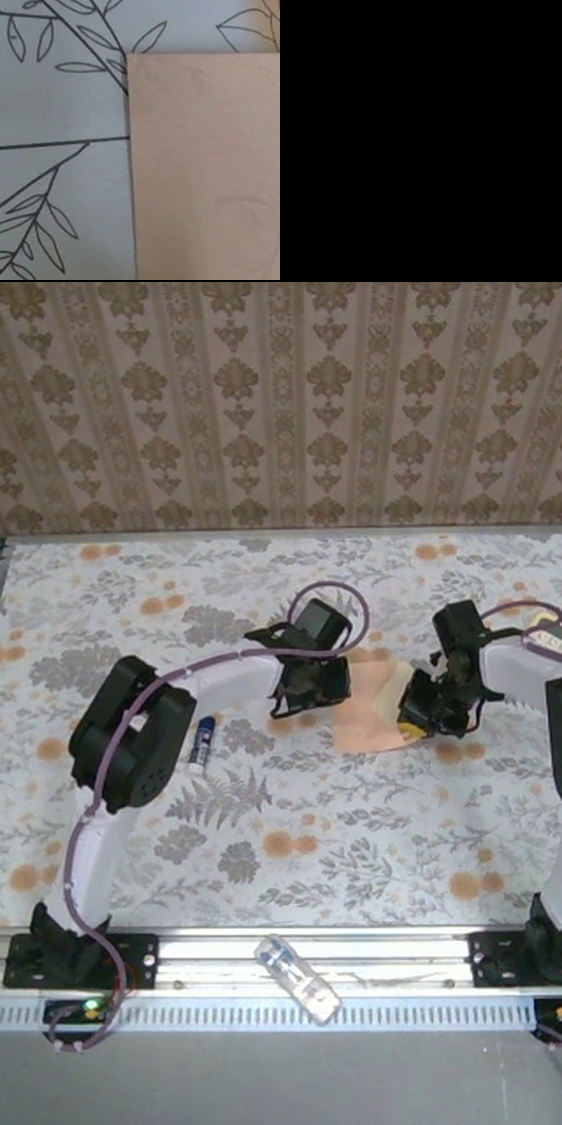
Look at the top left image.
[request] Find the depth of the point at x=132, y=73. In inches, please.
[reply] 3 inches
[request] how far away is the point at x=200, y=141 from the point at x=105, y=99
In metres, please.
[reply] 0.02 metres
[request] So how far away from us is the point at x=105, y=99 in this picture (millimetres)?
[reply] 86 millimetres
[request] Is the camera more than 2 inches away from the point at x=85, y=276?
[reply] yes
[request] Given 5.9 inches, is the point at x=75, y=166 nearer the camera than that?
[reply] yes
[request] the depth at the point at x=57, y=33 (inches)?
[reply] 3 inches
